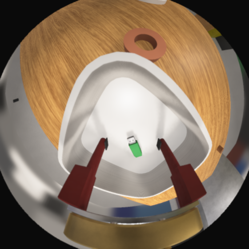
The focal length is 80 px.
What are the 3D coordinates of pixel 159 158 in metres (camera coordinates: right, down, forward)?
(0.078, 0.075, 0.163)

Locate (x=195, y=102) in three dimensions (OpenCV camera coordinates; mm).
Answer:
(139, -42, 115)

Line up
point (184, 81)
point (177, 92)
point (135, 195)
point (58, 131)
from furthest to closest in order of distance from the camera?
point (58, 131), point (135, 195), point (184, 81), point (177, 92)

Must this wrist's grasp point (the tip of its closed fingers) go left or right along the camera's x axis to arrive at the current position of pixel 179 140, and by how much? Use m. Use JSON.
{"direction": "right", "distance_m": 0.101}

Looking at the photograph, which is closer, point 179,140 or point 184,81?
point 184,81

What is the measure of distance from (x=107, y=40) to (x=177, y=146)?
0.25m

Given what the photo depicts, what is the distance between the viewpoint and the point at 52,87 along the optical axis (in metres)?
0.11

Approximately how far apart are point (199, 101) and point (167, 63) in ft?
0.33

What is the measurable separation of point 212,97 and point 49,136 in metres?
0.42

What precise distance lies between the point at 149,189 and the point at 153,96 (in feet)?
0.63

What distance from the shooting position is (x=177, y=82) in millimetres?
104

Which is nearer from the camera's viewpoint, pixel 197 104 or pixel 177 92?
pixel 177 92

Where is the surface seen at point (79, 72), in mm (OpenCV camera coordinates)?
(-73, -86, 102)

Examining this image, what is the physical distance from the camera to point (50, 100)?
0.12 meters

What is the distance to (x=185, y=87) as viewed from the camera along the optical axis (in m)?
0.11

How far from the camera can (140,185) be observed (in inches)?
5.99

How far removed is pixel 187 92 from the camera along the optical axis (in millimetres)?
109

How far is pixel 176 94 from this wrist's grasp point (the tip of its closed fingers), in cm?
10.8

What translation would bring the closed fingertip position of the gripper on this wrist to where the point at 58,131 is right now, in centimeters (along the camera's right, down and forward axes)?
(-17.0, -1.4, 0.8)

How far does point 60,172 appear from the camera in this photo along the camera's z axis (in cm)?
165.7

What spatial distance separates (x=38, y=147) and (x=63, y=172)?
1.04 metres

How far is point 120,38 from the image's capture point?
7.8 centimetres

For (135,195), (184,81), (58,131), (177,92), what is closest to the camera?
(177,92)

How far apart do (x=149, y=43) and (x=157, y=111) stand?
4.59 inches

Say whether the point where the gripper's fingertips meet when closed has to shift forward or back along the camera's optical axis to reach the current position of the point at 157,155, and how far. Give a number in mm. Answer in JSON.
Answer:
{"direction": "forward", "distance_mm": 19}

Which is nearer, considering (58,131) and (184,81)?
(184,81)

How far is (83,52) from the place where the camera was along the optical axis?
0.09m
